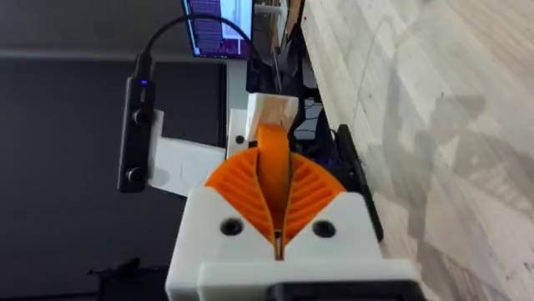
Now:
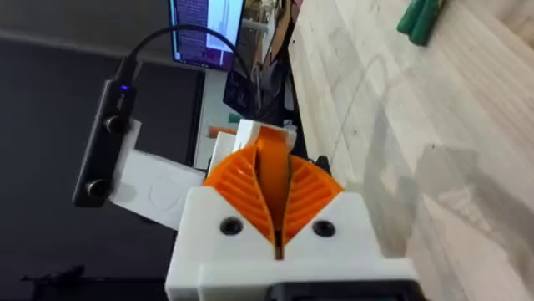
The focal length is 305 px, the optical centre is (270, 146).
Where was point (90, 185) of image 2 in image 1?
[130, 172]
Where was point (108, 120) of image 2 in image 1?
[135, 113]
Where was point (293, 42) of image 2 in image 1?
[305, 18]
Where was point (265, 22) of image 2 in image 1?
[278, 4]
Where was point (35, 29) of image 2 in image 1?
[66, 47]
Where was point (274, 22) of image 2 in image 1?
[287, 3]
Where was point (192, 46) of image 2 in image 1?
[209, 39]
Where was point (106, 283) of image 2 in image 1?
[160, 271]
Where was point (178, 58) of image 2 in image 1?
[197, 52]
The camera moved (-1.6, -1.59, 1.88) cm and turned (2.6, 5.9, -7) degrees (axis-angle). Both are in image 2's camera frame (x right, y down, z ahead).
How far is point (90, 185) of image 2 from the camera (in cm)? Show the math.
Same point in image 1: (130, 172)
Lens distortion: small
With the camera's turn undone = (130, 172) rotated by (-2.6, -5.9, 7) degrees = (86, 168)
Parallax in y = 168 − 185 = -17 px
Pixels from centre = 168 − 146 = 22 px
Depth = (focal length × move down − pixels from centre × move ahead) / parallax = (305 × (-1.59) − 22 × 1.88) / (-17) = (-484.95 − 41.36) / (-17) = -526.31 / (-17) = 31.0 cm
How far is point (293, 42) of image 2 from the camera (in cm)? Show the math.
Same point in image 1: (305, 18)
Lens distortion: small
With the camera's turn undone = (305, 18) rotated by (-2.6, -5.9, 7) degrees = (287, 38)
Parallax in x = 287 − 293 = -6 px, too small to triangulate
Depth ≈ 84.5 cm
